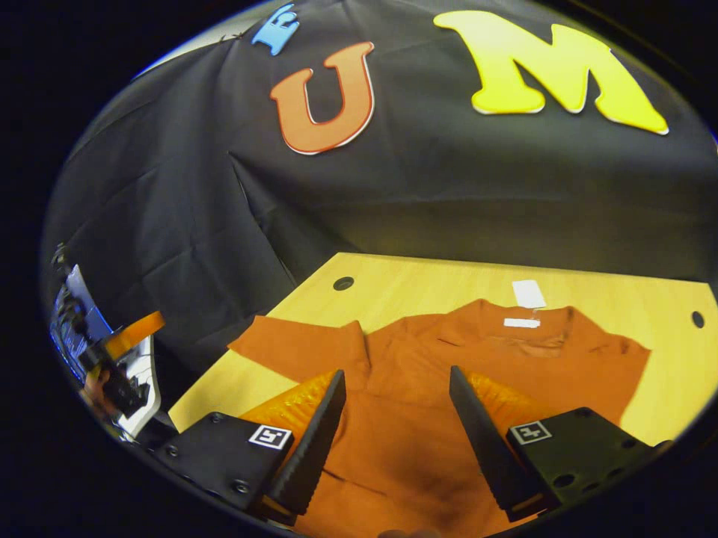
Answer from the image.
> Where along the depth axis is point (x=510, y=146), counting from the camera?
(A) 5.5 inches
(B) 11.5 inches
B
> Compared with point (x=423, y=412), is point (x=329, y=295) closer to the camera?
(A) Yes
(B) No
B
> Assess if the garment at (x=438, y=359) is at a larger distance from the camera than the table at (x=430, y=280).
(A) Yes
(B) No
B
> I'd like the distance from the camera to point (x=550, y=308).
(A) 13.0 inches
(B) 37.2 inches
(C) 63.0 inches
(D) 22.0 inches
A
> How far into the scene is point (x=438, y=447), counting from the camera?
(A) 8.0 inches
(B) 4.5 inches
A
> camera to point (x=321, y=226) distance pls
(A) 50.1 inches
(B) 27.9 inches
B
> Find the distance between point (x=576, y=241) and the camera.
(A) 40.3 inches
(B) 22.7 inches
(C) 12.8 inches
C
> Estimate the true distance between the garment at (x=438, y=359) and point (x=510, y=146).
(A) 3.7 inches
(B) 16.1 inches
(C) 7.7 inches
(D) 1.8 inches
B
